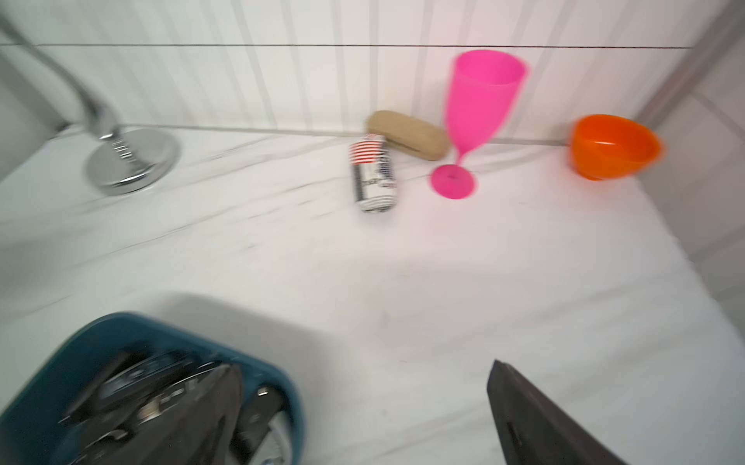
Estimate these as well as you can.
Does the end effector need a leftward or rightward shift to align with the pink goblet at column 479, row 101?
Right
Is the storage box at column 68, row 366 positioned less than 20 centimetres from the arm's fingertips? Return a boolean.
False
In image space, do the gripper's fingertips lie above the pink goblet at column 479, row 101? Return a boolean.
False
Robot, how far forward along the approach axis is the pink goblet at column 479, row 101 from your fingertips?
Approximately 0.272 metres
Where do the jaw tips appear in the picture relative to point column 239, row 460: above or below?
Above
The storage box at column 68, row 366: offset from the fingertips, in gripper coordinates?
Left 0.279 metres, then down 0.127 metres, then forward 0.101 metres
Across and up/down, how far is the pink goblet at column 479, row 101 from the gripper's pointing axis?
Right 0.131 metres, then up 0.080 metres
